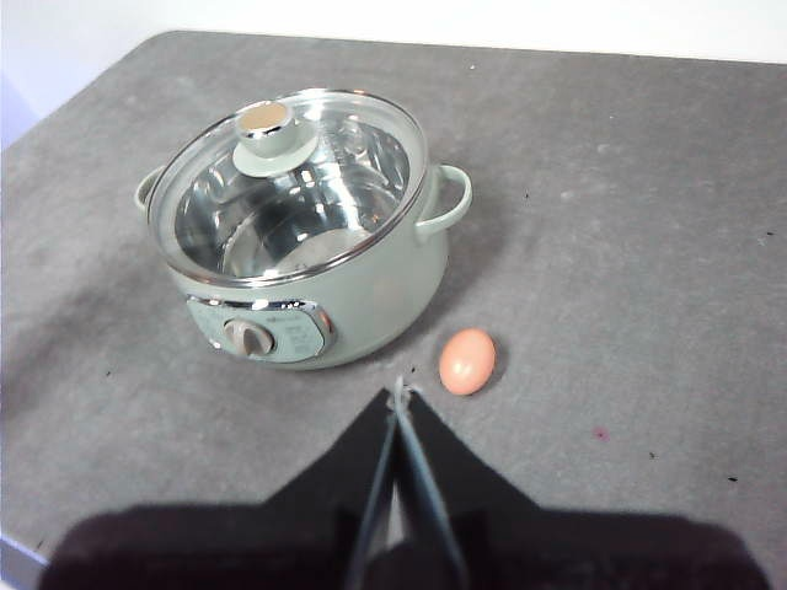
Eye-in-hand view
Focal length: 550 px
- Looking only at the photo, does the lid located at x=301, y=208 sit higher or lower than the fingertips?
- In the photo, the lid located at x=301, y=208 appears higher than the fingertips.
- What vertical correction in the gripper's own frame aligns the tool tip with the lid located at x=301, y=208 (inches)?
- For the arm to point straight at the lid located at x=301, y=208, its up/down shift in the gripper frame is 1.8 inches down.
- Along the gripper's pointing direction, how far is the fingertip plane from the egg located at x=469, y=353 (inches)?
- Something like 10.9 inches.
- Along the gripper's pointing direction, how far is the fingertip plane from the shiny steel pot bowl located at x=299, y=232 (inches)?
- Something like 16.9 inches.
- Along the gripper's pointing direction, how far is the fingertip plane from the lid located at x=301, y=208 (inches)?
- Something like 16.7 inches.
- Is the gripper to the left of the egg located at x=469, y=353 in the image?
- Yep
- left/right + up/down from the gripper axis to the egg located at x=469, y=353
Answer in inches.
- It's 2.1 inches to the right and 5.2 inches down in the gripper's frame.
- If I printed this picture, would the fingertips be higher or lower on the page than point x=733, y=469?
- The fingertips are higher in the picture.
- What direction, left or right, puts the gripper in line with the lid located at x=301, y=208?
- Left, that's it.
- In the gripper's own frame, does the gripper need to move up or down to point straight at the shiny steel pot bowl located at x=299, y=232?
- Shift down.
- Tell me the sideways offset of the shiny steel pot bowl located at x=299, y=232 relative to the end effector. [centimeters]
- My estimate is 10.4 centimeters to the left.
